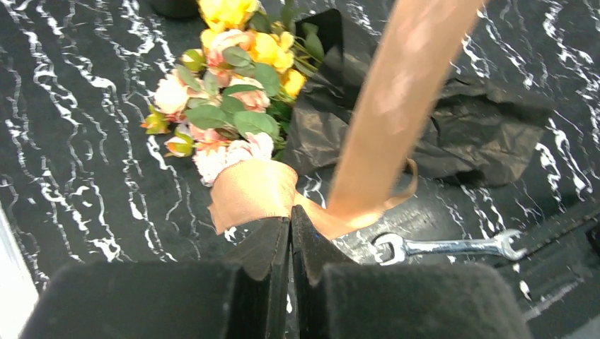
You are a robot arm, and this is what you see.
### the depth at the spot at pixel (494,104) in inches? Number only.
15.2

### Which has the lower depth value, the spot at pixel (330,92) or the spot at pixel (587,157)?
spot at pixel (330,92)

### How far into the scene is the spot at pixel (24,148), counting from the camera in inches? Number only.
15.9

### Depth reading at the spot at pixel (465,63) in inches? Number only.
18.9

